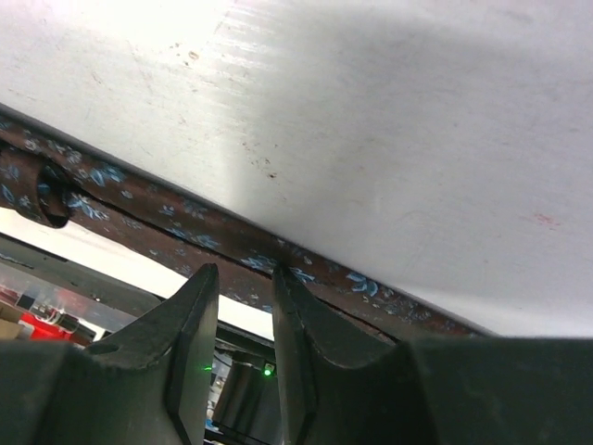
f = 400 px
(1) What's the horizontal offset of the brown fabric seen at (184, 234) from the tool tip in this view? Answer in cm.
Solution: left by 2.1
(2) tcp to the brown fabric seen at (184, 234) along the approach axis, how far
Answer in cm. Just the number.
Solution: 0.8
